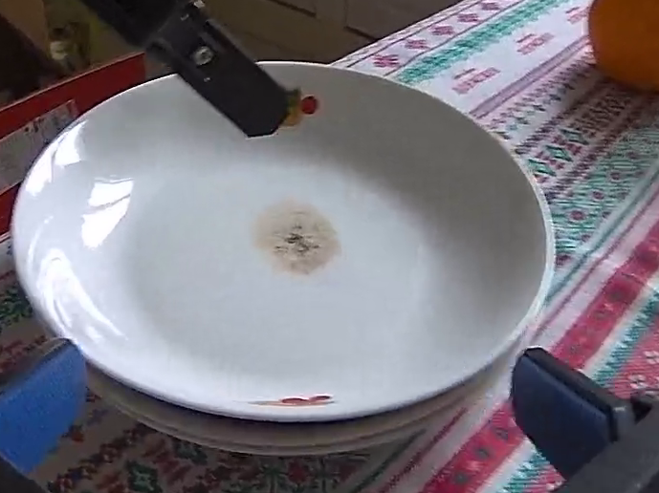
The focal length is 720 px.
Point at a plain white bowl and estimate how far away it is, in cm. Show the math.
Position in the image: (337, 267)
Edges: (13, 241), (552, 241)
Size in the image = 552 - 13 = 539 px
Actual size ≈ 17.7 cm
Distance = focal length · actual size / size in the image = 720 · 17.7 / 539 = 23.6 cm
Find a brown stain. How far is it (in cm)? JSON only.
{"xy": [295, 237], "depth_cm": 27.1}
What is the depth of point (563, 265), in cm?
28.3
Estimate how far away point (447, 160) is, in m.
0.283
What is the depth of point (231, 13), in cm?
166.2
